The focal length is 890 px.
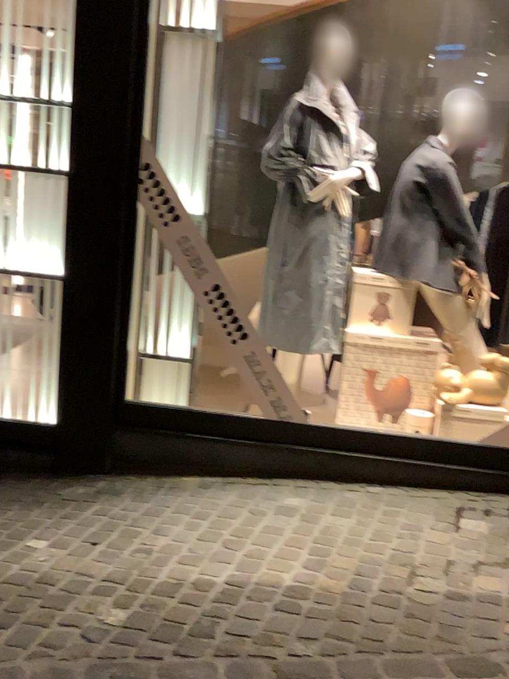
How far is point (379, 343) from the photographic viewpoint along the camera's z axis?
4379 millimetres

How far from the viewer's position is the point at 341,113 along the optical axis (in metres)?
4.34

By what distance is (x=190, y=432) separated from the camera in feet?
13.6

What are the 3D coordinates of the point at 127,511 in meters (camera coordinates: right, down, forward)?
(-0.52, 0.70, 3.60)

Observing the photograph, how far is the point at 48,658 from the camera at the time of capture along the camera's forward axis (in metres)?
2.54

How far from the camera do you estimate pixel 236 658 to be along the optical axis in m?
2.55

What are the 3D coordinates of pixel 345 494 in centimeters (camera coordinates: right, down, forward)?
(39, 67, 383)

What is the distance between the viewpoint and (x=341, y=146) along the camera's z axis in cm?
434

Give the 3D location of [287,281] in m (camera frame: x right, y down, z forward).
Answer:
(0.16, -0.28, 4.29)

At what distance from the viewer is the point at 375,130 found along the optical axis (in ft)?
15.2

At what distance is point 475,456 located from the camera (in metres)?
4.03

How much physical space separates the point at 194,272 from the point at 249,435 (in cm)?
80

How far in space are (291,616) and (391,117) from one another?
278 centimetres

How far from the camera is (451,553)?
10.8ft
